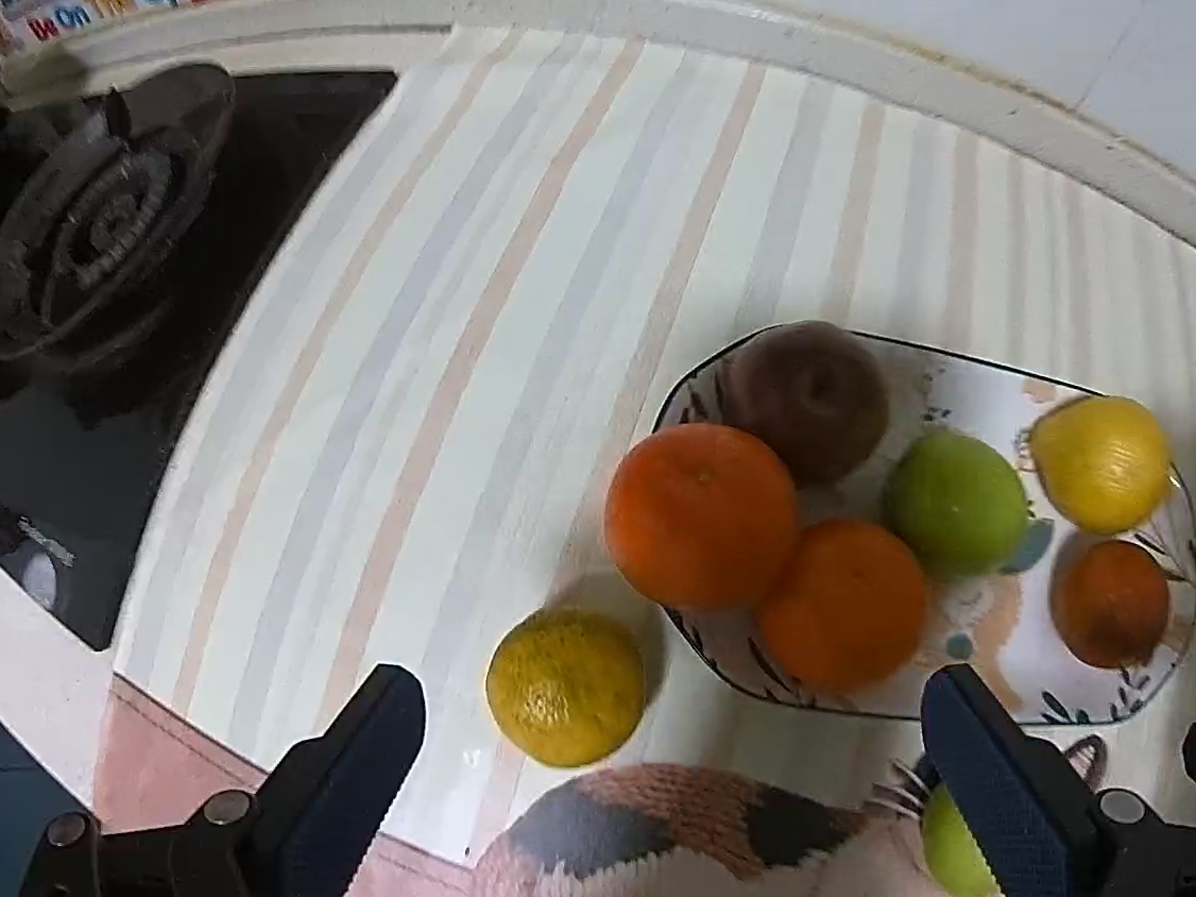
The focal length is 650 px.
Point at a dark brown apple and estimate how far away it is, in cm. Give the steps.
Pixel: (803, 388)
Edge pixels: (747, 343), (872, 449)
Size in the image = √((872 - 747)² + (449 - 343)²) = 164 px
True size ≈ 6.0 cm
Depth = focal length × true size / size in the image = 650 × 6.0 / 164 = 23.8 cm
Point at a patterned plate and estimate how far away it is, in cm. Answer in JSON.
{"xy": [986, 623], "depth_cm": 25.8}
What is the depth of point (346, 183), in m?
0.324
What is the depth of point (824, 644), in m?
0.210
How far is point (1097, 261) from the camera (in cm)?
33.0
